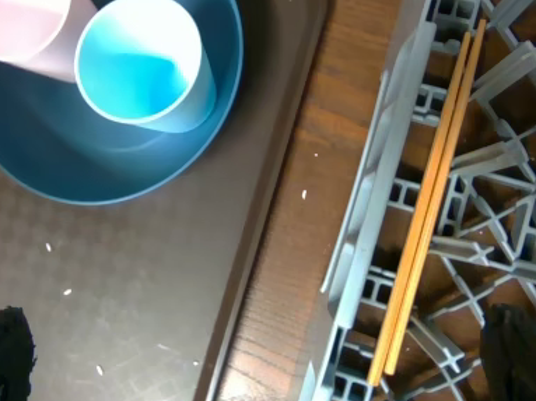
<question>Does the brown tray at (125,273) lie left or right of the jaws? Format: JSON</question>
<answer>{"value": "left"}</answer>
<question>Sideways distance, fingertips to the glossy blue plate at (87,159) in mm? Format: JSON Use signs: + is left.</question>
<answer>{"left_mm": 122}</answer>
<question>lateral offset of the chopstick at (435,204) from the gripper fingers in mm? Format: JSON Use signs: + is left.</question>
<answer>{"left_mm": -98}</answer>
